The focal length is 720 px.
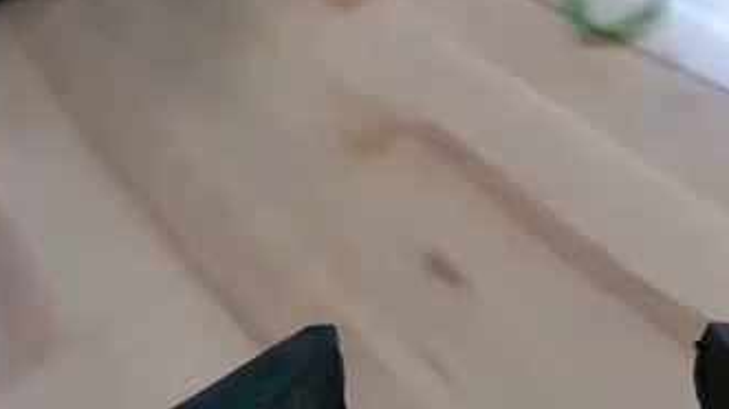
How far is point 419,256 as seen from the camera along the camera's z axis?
0.926ft

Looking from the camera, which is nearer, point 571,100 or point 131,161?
point 571,100

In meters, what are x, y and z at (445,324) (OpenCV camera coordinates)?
(0.031, 0.044, 0.260)

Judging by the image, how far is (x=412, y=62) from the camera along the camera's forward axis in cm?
35.5

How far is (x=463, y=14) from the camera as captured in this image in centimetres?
36.8

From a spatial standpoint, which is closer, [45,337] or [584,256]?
[584,256]

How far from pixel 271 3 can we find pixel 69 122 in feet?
0.411

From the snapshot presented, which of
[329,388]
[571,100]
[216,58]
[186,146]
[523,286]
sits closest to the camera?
[329,388]

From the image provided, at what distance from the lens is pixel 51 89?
0.422m

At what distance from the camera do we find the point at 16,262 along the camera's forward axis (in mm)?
343

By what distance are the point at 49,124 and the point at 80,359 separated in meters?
0.156

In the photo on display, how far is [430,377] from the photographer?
249mm

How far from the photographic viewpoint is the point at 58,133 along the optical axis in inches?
15.58

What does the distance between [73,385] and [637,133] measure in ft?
0.812

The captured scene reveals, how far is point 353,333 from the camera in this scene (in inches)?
10.60

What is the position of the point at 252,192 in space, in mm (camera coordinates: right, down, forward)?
(-48, -5, 330)

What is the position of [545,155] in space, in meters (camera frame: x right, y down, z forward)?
(0.077, -0.021, 0.297)

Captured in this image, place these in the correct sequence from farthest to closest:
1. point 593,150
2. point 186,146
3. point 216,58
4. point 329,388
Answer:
point 216,58 > point 186,146 > point 593,150 > point 329,388

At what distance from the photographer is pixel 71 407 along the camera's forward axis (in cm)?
28.4

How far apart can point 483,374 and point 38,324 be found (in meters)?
0.190

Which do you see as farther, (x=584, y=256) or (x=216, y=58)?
(x=216, y=58)

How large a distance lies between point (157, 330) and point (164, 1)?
0.233m

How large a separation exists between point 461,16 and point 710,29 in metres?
0.122
